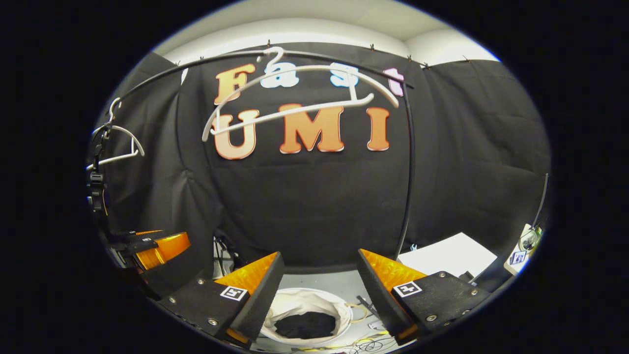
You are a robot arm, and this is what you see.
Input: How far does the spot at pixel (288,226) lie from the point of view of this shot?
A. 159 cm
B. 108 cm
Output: B
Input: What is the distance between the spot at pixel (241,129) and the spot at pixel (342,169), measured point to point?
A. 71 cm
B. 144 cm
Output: A
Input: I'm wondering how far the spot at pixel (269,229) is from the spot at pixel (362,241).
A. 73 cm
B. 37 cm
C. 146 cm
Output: A
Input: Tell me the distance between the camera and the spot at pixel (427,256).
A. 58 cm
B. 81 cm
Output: A
